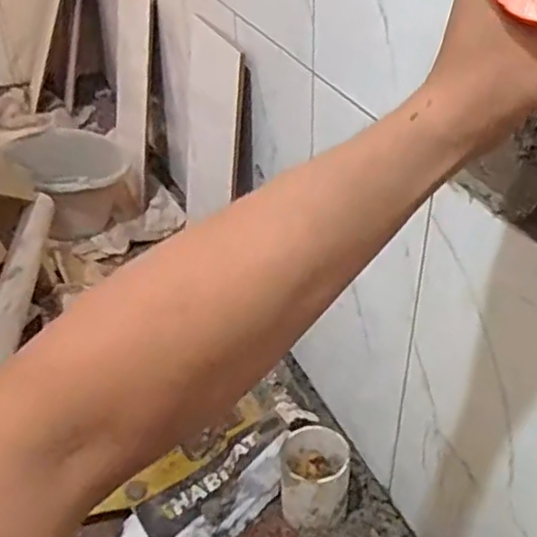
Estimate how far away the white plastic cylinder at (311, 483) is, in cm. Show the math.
Edge pixels: (315, 425), (315, 529)
Actual span ≈ 13.8 cm
Apparent span = 529 − 425 = 104 px
Focal length ≈ 660 px
Depth = focal length × actual span ÷ apparent span = 660 × 13.8 ÷ 104 = 87.6 cm
